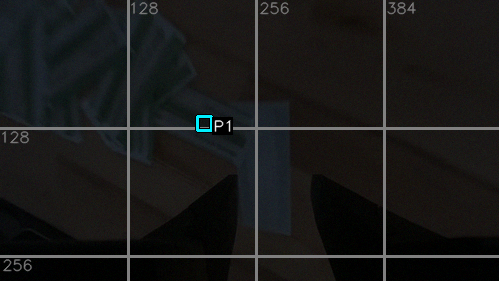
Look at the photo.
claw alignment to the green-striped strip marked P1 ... left: 41 mm, up: 10 mm
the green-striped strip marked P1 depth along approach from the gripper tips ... 55 mm
